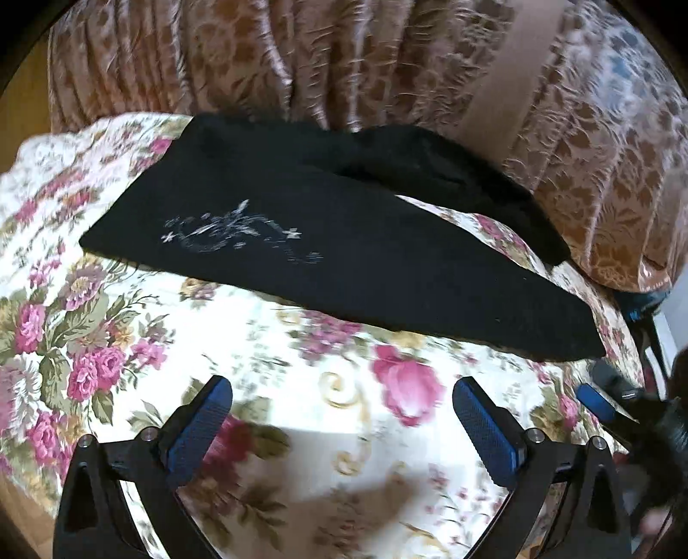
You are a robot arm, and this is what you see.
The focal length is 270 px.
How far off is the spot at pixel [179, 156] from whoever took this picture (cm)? About 30 cm.
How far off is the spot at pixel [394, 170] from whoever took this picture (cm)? About 42 cm.
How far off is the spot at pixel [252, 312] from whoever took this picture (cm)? About 20 cm.
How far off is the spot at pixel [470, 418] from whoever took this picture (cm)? About 9 cm.
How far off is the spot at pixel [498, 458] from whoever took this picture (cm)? About 6 cm.
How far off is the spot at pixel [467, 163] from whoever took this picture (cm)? About 42 cm.
